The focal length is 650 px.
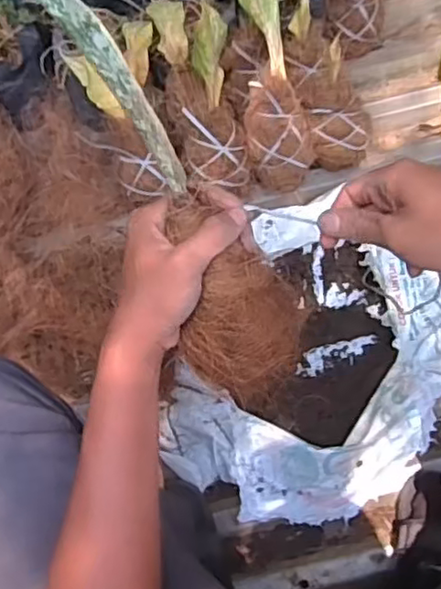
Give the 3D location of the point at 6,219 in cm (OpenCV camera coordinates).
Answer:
(-27.3, -9.5, 84.6)

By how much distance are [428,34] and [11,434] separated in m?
0.830

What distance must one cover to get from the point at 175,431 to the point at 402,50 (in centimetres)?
64.6

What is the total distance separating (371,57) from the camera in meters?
0.982

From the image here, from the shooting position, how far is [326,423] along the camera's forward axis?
2.492ft

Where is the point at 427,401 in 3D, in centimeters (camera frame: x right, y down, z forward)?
(22.9, 11.9, 69.9)

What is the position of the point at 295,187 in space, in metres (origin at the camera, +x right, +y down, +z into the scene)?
(0.101, -0.142, 0.870)

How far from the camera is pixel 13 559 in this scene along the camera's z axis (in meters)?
0.442

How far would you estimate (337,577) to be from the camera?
0.725 metres

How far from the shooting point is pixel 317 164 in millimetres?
875

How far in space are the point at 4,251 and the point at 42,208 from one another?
0.093 metres

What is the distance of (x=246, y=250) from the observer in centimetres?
46.2

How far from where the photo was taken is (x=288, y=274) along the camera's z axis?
84.2 cm

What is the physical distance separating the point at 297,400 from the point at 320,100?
381 mm

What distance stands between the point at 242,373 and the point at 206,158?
42.1cm

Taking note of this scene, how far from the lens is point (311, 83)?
0.851 metres

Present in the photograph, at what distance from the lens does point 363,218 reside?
43.7cm
